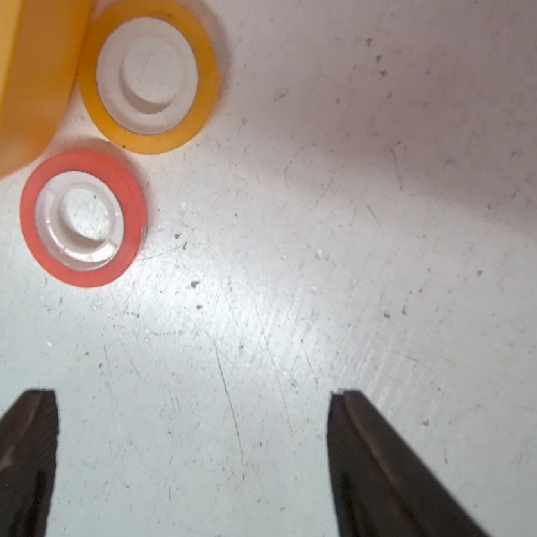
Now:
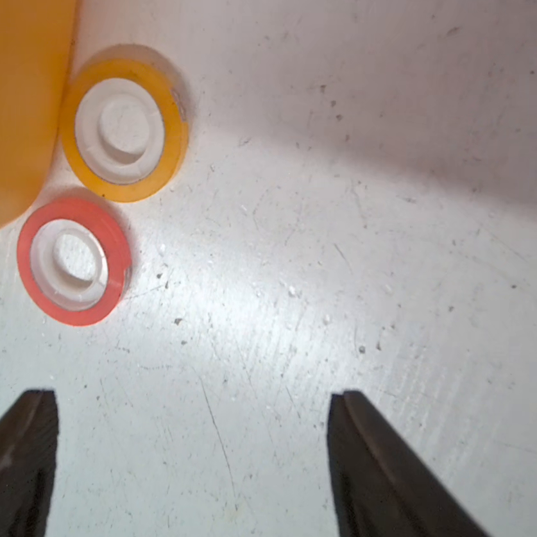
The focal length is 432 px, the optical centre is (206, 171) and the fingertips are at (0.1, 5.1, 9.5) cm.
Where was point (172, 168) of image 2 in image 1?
[202, 120]
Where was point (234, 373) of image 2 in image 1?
[251, 338]
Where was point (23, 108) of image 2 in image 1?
[51, 37]
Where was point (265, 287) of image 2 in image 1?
[291, 249]
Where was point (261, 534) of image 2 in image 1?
[267, 503]
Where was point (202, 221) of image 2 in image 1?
[229, 178]
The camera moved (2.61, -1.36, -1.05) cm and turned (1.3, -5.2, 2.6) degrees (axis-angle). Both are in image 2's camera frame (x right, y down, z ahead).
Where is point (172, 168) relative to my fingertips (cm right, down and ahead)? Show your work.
In image 1: (202, 120)
Lens distortion: small
Without the rotation = (202, 120) rotated by (-1.3, 5.2, -2.6) degrees = (239, 129)
Shift in x = 239 - 172 = 67 px
Pixels from centre = 239 - 206 = 33 px
Depth = (focal length × move right - pixels from centre × move ahead) / shift = (432 × 2.61 - 33 × (-1.05)) / 67 = (1127.52 - (-34.65)) / 67 = 1162.17 / 67 = 17.3 cm
Right of the camera = (x - centre x) × depth / focal length = (172 - 206) × 17.3 / 432 = -1.4 cm
Down from the camera = (y - centre y) × depth / focal length = (168 - 171) × 17.3 / 432 = -0.1 cm
Offset = (right, down, depth) - fingertips = (-1.4, -0.1, 17.3) - (0.1, 5.1, 9.5) = (-1.5, -5.2, 7.8) cm
Between the fingers? no
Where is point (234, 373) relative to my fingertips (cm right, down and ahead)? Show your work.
In image 1: (251, 338)
Lens distortion: small
Without the rotation = (251, 338) rotated by (-1.3, 5.2, -2.6) degrees = (300, 349)
Shift in x = 300 - 234 = 66 px
Pixels from centre = 300 - 206 = 94 px
Depth = (focal length × move right - pixels from centre × move ahead) / shift = (432 × 2.61 - 94 × (-1.05)) / 66 = (1127.52 - (-98.7)) / 66 = 1226.22 / 66 = 18.6 cm
Right of the camera ≈ 1.2 cm
Down from the camera ≈ 8.1 cm
Offset = (right, down, depth) - fingertips = (1.2, 8.1, 18.6) - (0.1, 5.1, 9.5) = (1.1, 3.0, 9.1) cm
Between the fingers? no
